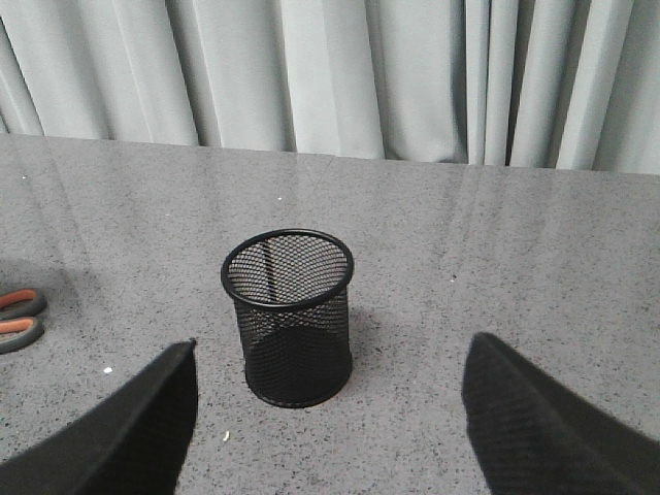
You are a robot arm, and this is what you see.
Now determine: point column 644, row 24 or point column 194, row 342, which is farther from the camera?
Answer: point column 644, row 24
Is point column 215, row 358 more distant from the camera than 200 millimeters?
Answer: yep
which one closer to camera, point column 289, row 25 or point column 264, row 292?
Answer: point column 264, row 292
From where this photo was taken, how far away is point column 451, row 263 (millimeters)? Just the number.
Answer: 489
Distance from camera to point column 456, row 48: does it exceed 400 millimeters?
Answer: yep
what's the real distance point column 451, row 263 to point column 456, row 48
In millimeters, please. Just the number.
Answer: 299
